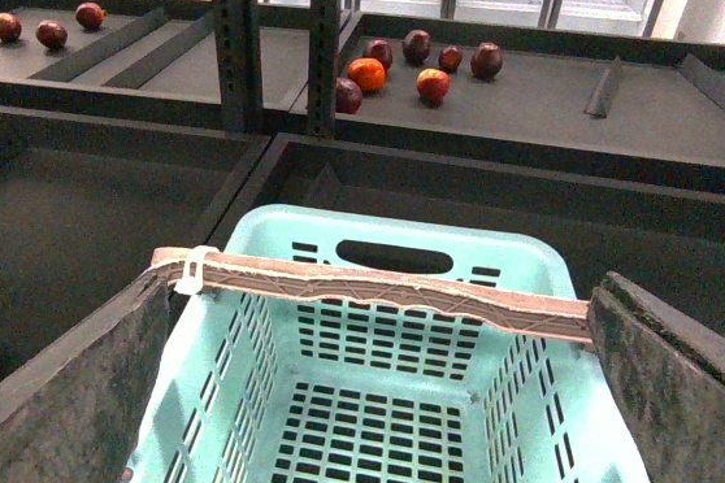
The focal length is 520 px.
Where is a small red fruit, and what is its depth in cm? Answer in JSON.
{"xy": [433, 87], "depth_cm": 117.9}
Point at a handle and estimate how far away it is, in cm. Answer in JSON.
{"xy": [460, 303], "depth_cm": 23.7}
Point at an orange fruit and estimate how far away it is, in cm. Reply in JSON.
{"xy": [368, 74], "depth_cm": 120.6}
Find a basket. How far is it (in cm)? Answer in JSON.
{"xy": [486, 247], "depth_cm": 46.0}
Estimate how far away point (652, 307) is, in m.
0.08
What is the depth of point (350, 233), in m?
0.49
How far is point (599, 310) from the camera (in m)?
0.10
